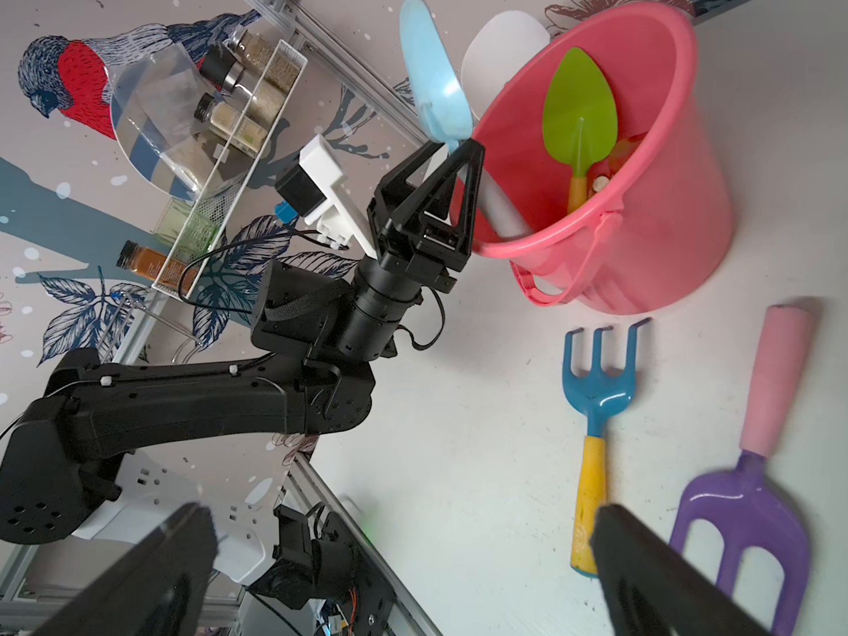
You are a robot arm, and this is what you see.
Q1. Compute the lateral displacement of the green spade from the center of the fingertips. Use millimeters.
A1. 170 to the right

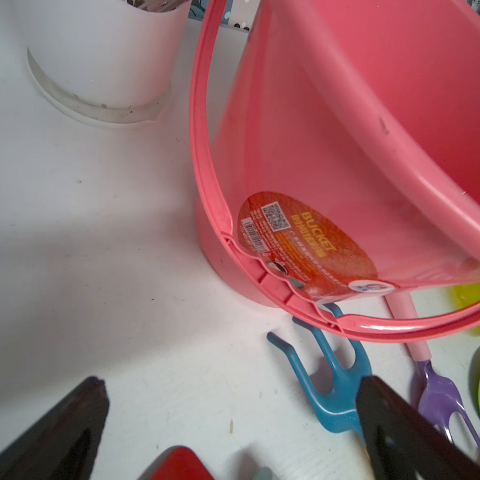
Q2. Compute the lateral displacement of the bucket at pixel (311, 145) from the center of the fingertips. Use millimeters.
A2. 28 to the right

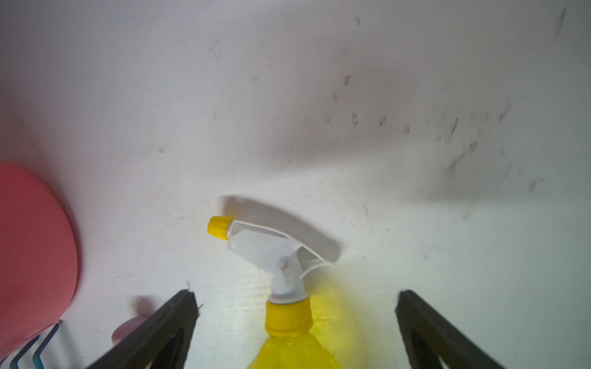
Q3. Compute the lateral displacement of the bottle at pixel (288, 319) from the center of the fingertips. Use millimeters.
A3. 6 to the left

